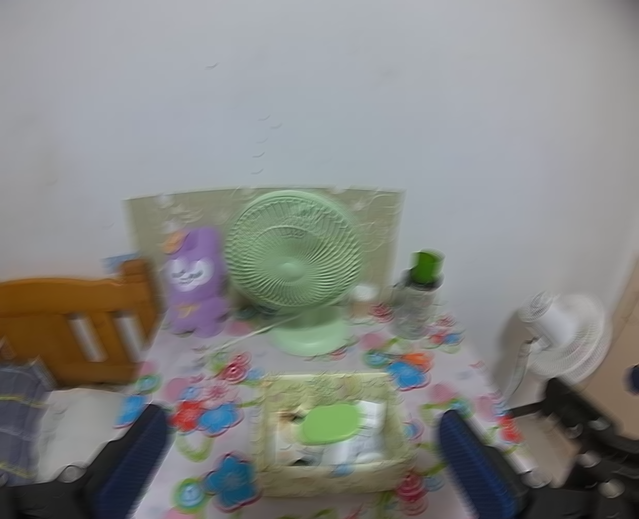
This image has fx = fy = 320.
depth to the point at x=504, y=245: 0.762 m
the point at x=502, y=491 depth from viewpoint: 0.055 m
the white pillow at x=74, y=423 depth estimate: 0.441 m
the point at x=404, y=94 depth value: 0.576 m
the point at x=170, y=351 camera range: 0.595 m
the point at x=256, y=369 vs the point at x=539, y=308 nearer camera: The point at x=256, y=369
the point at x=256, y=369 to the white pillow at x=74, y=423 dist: 0.418 m
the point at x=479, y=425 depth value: 0.459 m
